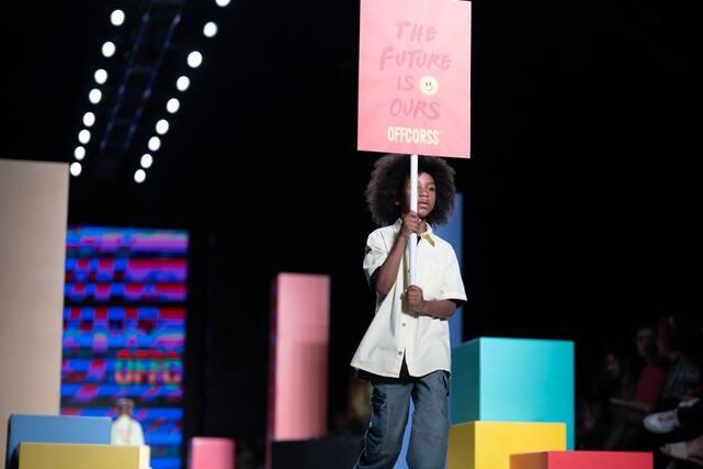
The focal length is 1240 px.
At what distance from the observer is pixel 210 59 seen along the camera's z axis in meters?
11.6

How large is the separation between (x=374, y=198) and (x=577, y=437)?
410cm

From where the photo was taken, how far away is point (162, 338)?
1523 centimetres

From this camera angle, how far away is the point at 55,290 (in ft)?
21.7

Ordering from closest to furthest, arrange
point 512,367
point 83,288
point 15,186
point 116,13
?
1. point 512,367
2. point 15,186
3. point 116,13
4. point 83,288

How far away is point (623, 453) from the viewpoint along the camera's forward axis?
15.6ft

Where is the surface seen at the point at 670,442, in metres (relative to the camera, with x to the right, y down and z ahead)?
(1.68, 1.09, 6.42)

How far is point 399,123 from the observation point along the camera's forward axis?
405 cm

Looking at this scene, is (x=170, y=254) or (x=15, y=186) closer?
(x=15, y=186)

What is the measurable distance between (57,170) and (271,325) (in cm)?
625

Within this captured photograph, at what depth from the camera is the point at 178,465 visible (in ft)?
49.6

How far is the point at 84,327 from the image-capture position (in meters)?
15.1

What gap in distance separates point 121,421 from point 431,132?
8.77 m

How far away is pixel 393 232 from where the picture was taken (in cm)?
394

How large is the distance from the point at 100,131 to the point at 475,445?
8133mm

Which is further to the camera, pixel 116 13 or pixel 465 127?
pixel 116 13

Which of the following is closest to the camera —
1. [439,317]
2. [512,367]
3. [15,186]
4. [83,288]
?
[439,317]

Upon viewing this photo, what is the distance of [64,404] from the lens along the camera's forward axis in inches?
588

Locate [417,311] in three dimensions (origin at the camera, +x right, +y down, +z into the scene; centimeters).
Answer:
(20, 23, 373)

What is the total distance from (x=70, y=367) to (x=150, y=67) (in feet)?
17.3

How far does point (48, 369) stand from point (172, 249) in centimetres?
864

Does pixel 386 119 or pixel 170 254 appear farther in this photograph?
pixel 170 254

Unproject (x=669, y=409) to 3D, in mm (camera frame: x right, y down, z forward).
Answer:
(1614, 885, 6191)
